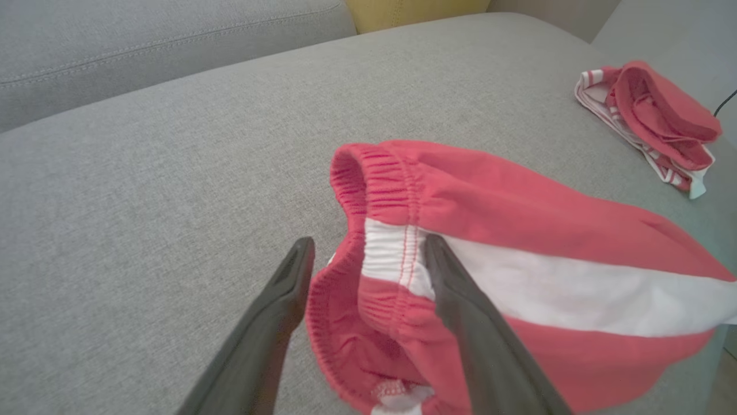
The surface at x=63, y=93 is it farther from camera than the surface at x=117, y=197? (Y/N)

Y

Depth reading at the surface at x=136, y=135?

Maybe 202 mm.

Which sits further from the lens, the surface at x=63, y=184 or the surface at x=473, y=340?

That's the surface at x=63, y=184.

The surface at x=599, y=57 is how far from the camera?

Depth: 421 mm.

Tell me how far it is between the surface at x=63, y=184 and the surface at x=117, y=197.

It's about 42 mm.

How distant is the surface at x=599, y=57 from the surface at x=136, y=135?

It comes to 606 mm.

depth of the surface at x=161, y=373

It's 125 mm away.

